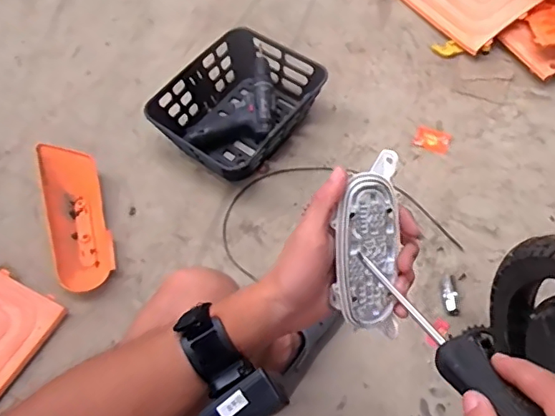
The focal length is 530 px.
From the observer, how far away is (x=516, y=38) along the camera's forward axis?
1.201m

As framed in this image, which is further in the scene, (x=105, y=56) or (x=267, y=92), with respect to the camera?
(x=105, y=56)

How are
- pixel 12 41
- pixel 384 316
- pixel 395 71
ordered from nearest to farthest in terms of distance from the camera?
1. pixel 384 316
2. pixel 395 71
3. pixel 12 41

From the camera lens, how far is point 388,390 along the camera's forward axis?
86.3 cm

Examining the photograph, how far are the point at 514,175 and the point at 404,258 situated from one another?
76.2cm

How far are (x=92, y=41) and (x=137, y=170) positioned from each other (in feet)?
1.440

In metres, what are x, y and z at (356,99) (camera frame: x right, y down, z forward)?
(0.179, -0.245, 1.195)

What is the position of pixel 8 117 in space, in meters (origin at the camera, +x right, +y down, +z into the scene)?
(-0.634, -0.213, 1.245)

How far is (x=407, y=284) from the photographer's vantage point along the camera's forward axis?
42.4 centimetres

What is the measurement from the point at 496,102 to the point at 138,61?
0.844m

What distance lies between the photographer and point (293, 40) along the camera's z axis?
1.252 meters

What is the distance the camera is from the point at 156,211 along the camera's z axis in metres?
1.086

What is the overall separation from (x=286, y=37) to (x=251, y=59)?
131mm

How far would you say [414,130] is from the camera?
1152mm

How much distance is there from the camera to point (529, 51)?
1.182 metres

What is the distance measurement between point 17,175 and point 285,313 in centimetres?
94.5

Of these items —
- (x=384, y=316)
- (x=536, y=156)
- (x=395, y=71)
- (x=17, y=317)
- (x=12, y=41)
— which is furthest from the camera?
(x=12, y=41)

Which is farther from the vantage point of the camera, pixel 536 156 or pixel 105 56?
pixel 105 56

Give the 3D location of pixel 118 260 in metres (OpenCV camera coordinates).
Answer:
(-0.307, 0.101, 1.021)

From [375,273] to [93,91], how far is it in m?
1.049

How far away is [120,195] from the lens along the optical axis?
1.112 meters

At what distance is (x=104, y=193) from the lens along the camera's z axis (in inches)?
43.73
